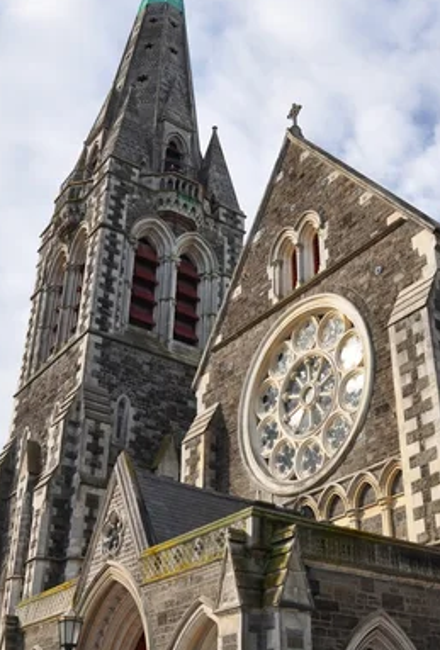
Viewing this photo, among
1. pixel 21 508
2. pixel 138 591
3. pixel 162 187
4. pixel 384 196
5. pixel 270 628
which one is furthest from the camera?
pixel 162 187

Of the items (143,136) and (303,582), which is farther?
(143,136)

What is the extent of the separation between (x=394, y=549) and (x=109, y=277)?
18.7 metres

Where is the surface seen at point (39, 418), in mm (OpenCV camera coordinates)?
(-6116, 3163, 28956)

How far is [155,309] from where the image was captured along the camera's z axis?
30.8 m

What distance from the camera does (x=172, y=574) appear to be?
12688 mm

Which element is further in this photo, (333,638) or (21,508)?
(21,508)

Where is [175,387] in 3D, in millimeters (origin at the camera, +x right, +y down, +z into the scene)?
(-1485, 2108, 28572)

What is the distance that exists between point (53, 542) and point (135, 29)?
92.3 feet

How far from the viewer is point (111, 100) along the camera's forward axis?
37.9 meters

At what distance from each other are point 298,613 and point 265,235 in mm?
12569

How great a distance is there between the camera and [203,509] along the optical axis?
602 inches

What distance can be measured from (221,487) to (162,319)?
11.5m

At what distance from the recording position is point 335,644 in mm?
11302

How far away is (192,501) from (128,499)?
1.42m

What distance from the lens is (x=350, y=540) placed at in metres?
12.1

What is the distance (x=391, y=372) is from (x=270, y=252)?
20.9ft

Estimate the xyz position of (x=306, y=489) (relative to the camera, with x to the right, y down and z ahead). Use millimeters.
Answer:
(1741, 3300, 17042)

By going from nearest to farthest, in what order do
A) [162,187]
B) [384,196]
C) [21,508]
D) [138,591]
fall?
[138,591] < [384,196] < [21,508] < [162,187]

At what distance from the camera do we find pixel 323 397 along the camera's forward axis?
1800cm

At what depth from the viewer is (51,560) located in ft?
76.0

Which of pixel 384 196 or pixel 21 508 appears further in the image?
pixel 21 508

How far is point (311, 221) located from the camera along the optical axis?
2018 centimetres
